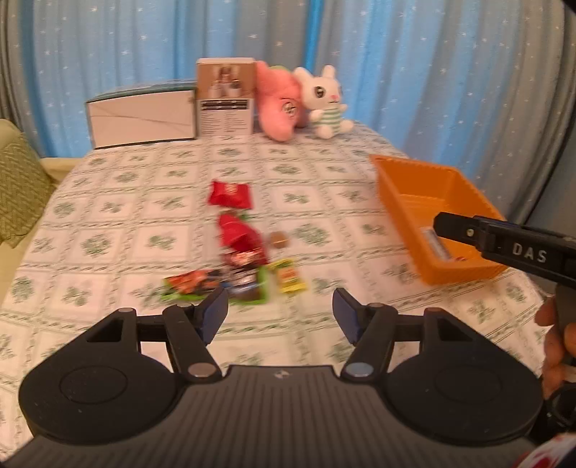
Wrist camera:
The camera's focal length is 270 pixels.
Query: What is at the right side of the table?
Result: An orange open bin
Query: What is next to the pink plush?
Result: A white plush toy with rabbit-like ears is next to the pink plush.
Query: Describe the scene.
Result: A table with a patterned cloth holds a small group of colorful wrapped items in the middle. Boxes and two plush toys stand along the back edge, with an open bin on the right and blue curtains behind. Black gripper parts fill the bottom of the view, and a hand shows at the right edge.
Query: what's the real distance the small brown candy near <279, 239> to the pink plush near <281, 104>
Report lengths in mm.
Result: 401
Query: camera to the red packet near <229, 194> distance pls
Report lengths in mm.
Result: 385
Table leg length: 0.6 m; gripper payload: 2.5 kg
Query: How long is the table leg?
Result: The table leg is 0.6 m long.
Query: Estimate how far from the lens the surface at <335, 193> is. Report lengths in mm.
Result: 451
